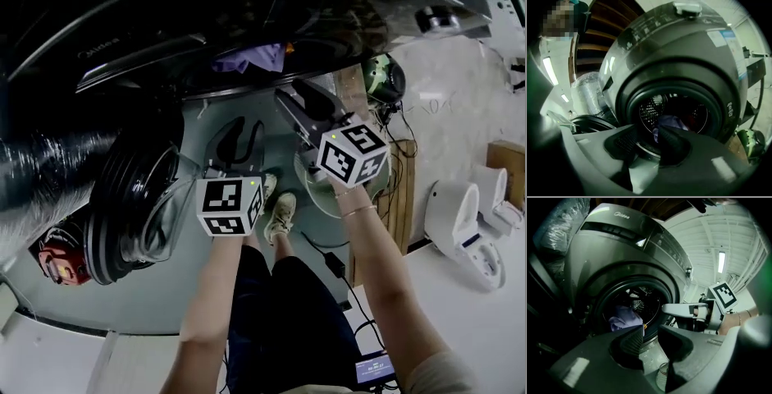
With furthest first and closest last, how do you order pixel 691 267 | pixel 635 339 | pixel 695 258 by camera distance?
pixel 695 258
pixel 691 267
pixel 635 339

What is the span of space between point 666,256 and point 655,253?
43 millimetres

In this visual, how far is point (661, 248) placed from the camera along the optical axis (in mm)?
142

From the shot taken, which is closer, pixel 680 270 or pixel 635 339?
pixel 635 339

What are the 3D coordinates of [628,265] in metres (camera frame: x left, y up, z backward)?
(0.052, 0.076, -0.125)

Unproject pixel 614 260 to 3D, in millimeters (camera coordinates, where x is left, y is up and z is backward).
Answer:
(79, 79, -103)

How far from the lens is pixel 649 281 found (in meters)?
0.17

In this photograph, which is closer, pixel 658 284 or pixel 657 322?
pixel 658 284

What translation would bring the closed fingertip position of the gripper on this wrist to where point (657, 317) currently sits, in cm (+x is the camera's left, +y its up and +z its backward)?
(-4.1, -8.8, -26.8)

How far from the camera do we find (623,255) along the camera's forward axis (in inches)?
4.23

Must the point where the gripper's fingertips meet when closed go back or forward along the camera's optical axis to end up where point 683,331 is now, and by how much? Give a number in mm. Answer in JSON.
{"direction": "back", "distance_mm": 55}

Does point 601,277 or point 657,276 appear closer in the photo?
point 601,277

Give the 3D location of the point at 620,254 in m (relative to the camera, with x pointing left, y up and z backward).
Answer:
(0.065, 0.094, -0.104)

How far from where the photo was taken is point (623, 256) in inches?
4.29

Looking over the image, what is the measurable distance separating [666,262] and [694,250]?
277.5cm

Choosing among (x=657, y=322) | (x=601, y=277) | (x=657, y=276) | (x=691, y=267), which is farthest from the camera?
(x=657, y=322)

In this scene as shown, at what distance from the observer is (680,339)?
46 millimetres

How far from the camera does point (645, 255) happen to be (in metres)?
0.13

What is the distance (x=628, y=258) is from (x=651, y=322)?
0.39 metres

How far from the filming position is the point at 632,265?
13.0cm

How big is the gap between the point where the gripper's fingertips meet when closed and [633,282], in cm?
10.9

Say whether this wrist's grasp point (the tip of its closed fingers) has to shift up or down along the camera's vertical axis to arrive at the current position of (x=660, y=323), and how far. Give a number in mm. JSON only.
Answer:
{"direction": "down", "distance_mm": 120}

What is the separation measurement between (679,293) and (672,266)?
0.482 feet

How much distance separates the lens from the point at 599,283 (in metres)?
0.11

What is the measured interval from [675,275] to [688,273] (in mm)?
114

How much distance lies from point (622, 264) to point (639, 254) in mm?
47

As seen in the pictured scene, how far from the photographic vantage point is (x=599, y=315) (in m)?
0.13
